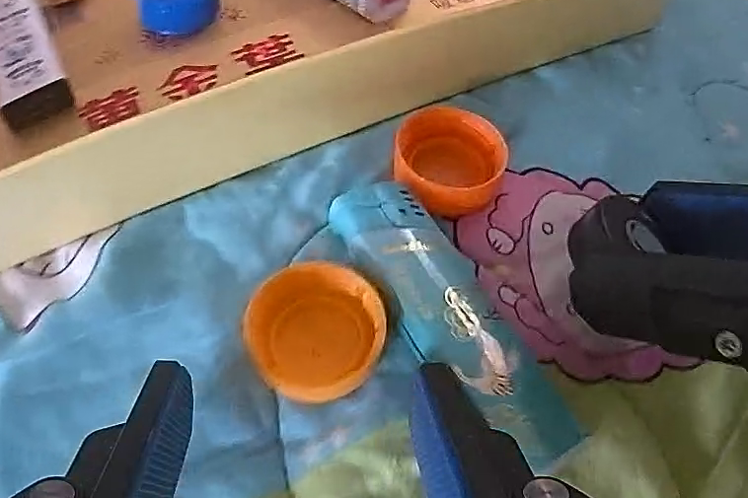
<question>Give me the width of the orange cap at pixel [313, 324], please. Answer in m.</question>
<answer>About 0.031 m, judging by the image.</answer>
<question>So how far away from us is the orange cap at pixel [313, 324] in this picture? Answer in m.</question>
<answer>Somewhere near 0.135 m.</answer>
